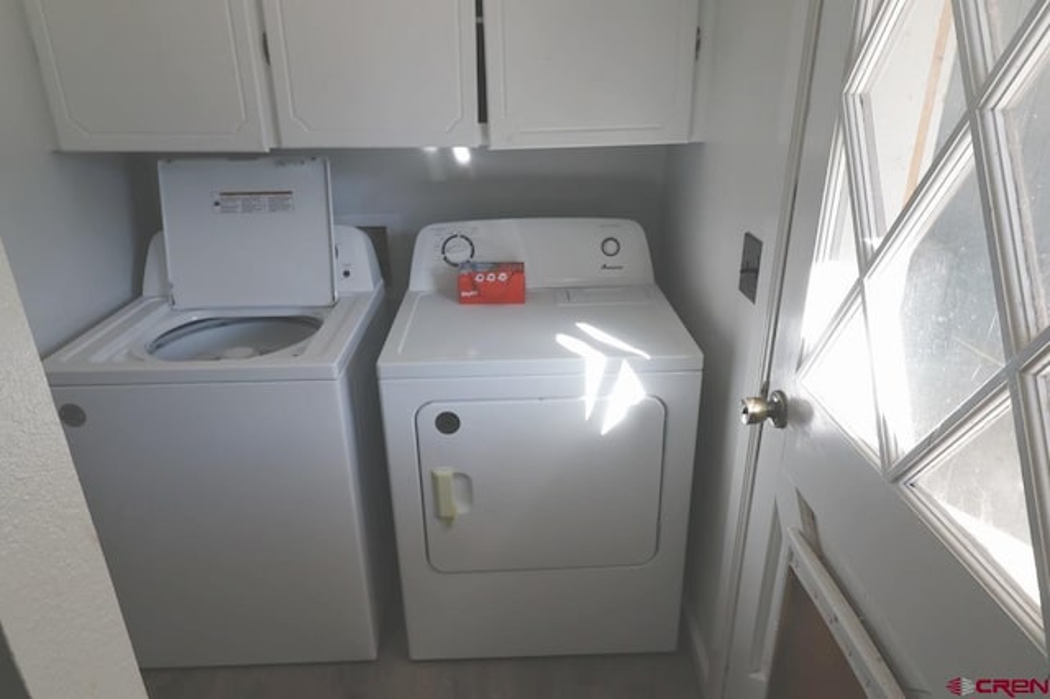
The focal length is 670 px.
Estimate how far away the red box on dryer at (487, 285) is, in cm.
180.3
